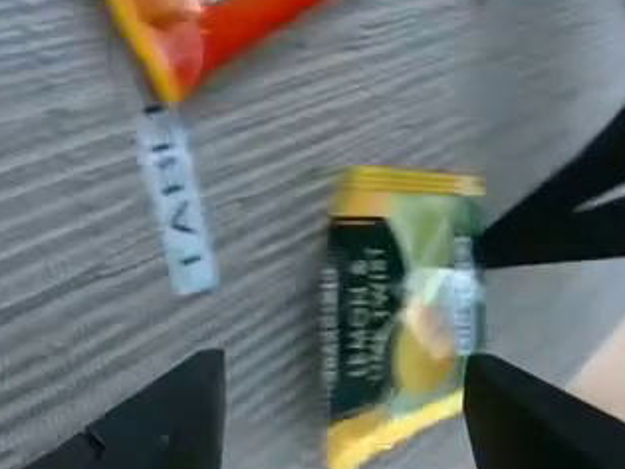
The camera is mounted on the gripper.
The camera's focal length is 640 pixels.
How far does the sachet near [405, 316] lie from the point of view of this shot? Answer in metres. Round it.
roughly 0.15 metres
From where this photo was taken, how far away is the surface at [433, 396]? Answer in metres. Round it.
roughly 0.16 metres
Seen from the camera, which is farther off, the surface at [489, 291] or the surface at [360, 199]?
the surface at [489, 291]
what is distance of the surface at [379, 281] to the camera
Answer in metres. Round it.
roughly 0.15 metres
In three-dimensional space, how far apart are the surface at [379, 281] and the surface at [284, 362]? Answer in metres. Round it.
roughly 0.03 metres
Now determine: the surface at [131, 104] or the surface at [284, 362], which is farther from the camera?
the surface at [284, 362]
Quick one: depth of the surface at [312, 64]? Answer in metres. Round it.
roughly 0.14 metres
